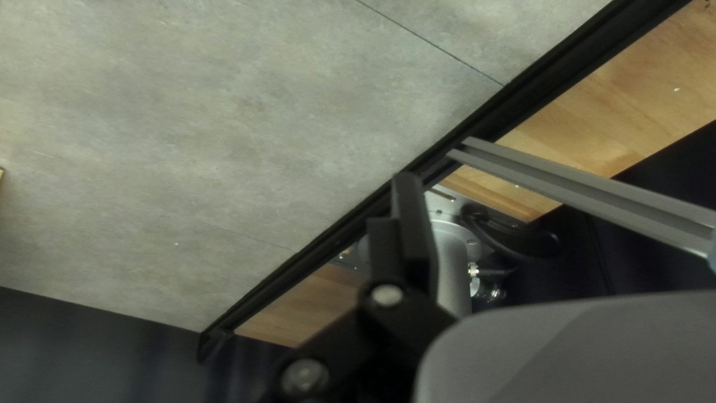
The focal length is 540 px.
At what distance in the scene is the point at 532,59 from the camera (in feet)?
1.12

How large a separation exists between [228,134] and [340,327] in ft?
1.13

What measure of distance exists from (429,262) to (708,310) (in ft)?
0.16

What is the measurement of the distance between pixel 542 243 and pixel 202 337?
1.762 ft

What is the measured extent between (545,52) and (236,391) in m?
0.70

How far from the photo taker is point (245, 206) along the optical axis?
516mm

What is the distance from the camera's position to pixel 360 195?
1.599 feet

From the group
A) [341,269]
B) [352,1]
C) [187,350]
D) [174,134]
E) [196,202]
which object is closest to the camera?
[352,1]

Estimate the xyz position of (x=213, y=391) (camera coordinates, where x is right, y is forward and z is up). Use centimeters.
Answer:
(-21.4, 82.1, -28.2)

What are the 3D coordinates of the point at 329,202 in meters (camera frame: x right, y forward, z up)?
(-0.026, 0.501, -0.001)

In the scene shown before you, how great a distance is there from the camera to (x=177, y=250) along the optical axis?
60.3 centimetres

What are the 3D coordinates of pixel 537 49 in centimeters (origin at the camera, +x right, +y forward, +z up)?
(11.3, 33.3, 9.5)

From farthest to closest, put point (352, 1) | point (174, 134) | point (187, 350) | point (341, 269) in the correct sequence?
point (187, 350), point (341, 269), point (174, 134), point (352, 1)

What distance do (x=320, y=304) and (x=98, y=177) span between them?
0.32m

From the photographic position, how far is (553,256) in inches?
20.83

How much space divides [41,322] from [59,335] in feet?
0.10

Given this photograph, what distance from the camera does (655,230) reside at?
25.6 centimetres

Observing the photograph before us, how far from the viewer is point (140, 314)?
2.573 ft

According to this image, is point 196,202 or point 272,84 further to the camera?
point 196,202

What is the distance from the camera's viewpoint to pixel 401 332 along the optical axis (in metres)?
0.10

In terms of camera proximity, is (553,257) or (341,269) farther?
(341,269)

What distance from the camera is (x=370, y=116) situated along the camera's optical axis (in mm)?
397

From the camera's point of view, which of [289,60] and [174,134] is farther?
[174,134]
